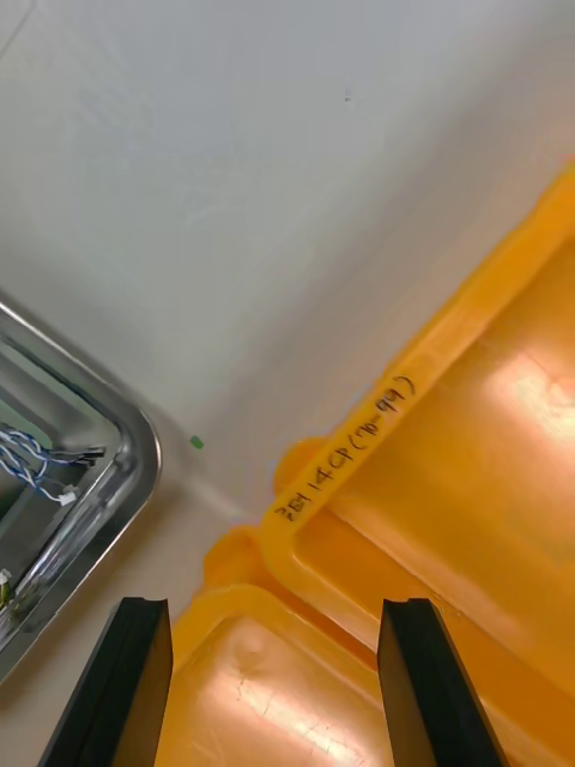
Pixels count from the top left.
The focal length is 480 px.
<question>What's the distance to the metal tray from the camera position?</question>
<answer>260 mm</answer>
